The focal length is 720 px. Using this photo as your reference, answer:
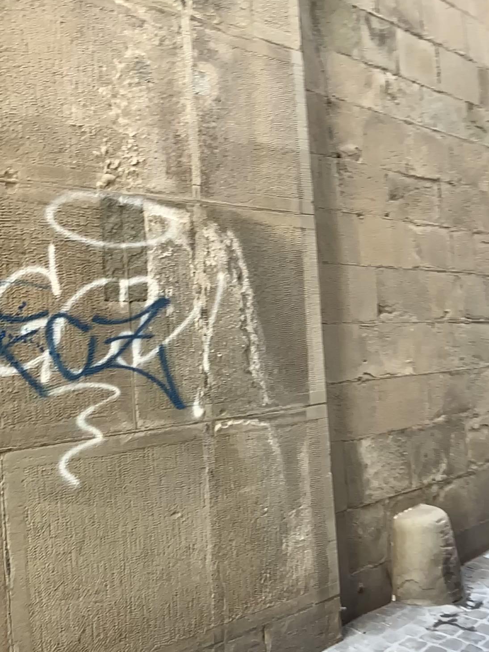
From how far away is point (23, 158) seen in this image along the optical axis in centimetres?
247

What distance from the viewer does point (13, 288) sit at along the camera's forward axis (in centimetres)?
242

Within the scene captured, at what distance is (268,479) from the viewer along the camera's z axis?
3110 mm

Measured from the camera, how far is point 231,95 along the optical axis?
308cm

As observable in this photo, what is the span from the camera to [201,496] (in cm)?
287

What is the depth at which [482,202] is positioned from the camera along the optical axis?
477cm

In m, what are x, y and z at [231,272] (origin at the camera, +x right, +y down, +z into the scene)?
(-0.06, -0.23, 3.03)

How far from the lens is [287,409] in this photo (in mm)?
3212

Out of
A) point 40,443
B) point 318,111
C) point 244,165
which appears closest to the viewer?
point 40,443

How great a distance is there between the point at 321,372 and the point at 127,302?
3.71 feet

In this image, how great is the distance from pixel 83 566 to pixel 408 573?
1.89 m

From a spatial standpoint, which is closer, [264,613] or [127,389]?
[127,389]

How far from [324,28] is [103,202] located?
5.78ft

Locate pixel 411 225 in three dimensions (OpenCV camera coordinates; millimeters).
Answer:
(973, -583, 4144)

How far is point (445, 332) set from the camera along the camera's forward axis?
4318 mm

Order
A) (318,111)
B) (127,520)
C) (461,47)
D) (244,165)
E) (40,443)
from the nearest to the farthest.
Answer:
(40,443) → (127,520) → (244,165) → (318,111) → (461,47)

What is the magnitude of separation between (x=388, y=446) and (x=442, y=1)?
2.82 metres

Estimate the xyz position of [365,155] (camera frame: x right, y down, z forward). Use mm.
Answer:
(651, -921, 3867)

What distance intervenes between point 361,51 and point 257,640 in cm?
302

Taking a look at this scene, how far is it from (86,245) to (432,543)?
2377 millimetres

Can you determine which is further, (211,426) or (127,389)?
(211,426)

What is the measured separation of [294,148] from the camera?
10.9 ft
